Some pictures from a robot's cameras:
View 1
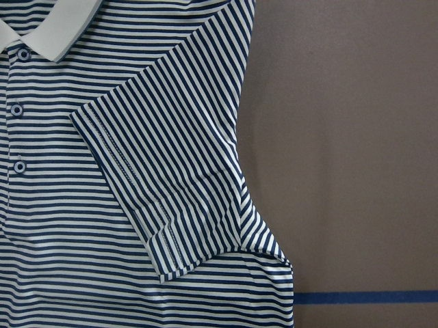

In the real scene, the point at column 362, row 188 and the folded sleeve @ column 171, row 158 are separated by 16.0 cm, point to point.
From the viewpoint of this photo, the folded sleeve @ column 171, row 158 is 26.6 cm away.
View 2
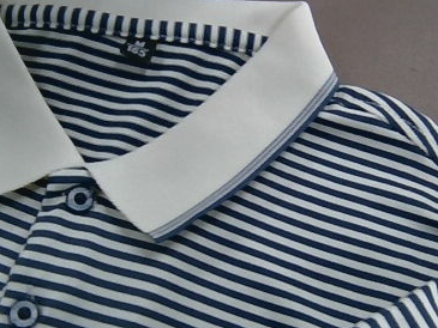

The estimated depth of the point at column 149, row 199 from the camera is 22.5 cm.
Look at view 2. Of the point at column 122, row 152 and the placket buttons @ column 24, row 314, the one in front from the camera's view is the placket buttons @ column 24, row 314.
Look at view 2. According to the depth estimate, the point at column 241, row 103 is 24.6 cm from the camera.
